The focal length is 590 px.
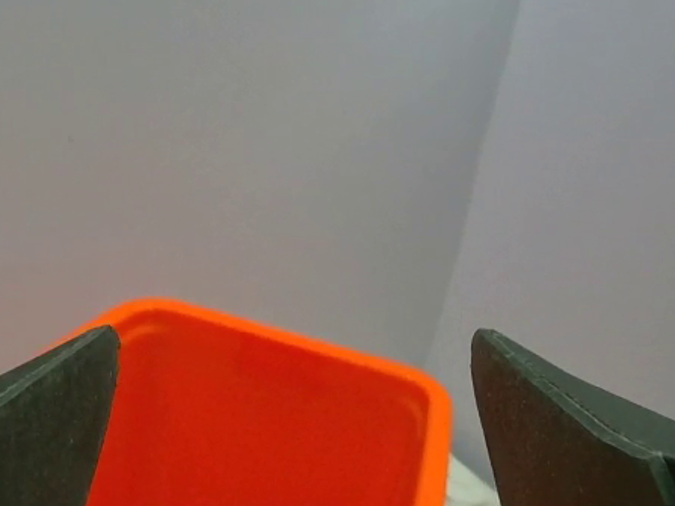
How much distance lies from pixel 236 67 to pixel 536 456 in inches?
24.24

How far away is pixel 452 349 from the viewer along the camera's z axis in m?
1.051

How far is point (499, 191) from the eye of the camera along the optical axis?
3.086 feet

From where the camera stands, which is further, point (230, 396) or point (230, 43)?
point (230, 43)

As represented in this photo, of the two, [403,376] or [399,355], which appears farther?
[399,355]

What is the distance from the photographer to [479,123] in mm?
925

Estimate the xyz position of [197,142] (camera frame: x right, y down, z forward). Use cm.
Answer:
(-15.7, -12.3, 65.9)

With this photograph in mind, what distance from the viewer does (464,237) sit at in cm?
100.6

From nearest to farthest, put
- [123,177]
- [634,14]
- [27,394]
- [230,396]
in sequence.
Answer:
[27,394] < [230,396] < [123,177] < [634,14]

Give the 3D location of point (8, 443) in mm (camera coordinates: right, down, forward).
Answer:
(-54, 31, 94)

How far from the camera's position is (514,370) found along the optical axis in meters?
0.118

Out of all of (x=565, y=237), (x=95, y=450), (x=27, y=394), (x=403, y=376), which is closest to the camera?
(x=27, y=394)

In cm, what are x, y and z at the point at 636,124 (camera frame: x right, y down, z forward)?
(37.9, -16.3, 76.0)

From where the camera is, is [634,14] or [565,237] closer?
[634,14]

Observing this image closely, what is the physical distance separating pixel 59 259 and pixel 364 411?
1.181 ft

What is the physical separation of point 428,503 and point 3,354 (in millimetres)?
491

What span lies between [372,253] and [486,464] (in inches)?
16.29

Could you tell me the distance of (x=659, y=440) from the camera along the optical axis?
0.079 m

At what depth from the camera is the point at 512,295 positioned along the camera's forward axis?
938mm

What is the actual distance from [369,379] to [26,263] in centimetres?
37.3

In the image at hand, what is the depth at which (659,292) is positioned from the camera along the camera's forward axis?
0.759 meters

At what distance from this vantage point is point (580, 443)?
0.088 metres

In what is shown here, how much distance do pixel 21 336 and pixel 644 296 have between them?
2.478 ft
